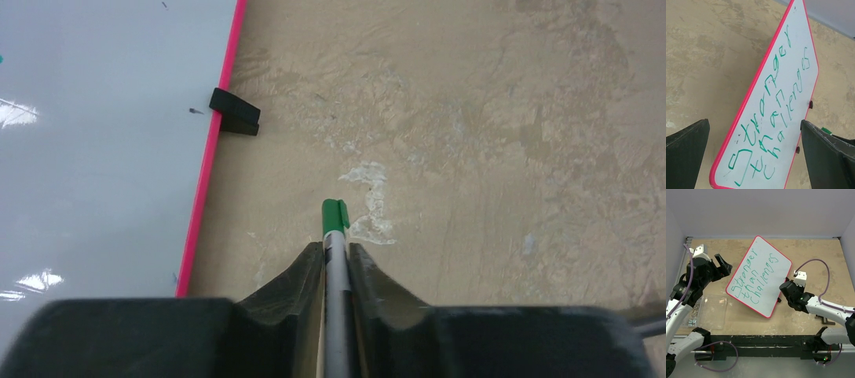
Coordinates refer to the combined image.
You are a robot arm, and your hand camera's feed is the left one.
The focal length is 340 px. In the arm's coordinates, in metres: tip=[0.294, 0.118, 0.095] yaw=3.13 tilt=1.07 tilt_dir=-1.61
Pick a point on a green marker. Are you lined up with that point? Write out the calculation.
Green marker: at (335, 214)
Where the gripper would land if it went straight down: (335, 254)
Offset right in the picture: about 0.001 m
Offset up in the picture: about 0.022 m
Picture right, in the arm's axes = (cos(yaw), sin(yaw)) = (cos(3.13), sin(3.13)) = (-1.000, 0.012)
Picture up, in the arm's axes = (-sin(yaw), cos(yaw)) = (-0.012, -1.000)
Move = offset right * picture right + offset up * picture up = 0.001 * (-1.000, 0.012) + 0.022 * (-0.012, -1.000) = (-0.001, -0.022) m
New position = tip + move = (0.294, 0.118) + (-0.001, -0.022) = (0.293, 0.096) m
Length of the move = sqrt((-0.001)^2 + (-0.022)^2) = 0.022 m
Lined up (within 0.02 m)? 0.022 >= 0.02, so no
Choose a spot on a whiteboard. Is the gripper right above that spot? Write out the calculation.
Whiteboard: at (93, 117)
Where the gripper would land if it went straight down: (335, 254)
Offset right in the picture: about -0.120 m
Offset up in the picture: about 0.067 m
Picture right, in the arm's axes = (cos(yaw), sin(yaw)) = (cos(3.13), sin(3.13)) = (-1.000, 0.012)
Picture up, in the arm's axes = (-sin(yaw), cos(yaw)) = (-0.012, -1.000)
Move = offset right * picture right + offset up * picture up = -0.120 * (-1.000, 0.012) + 0.067 * (-0.012, -1.000) = (0.119, -0.068) m
New position = tip + move = (0.294, 0.118) + (0.119, -0.068) = (0.413, 0.050) m
Length of the move = sqrt(0.119^2 + (-0.068)^2) = 0.137 m
Lined up (within 0.02 m)? 0.137 >= 0.02, so no
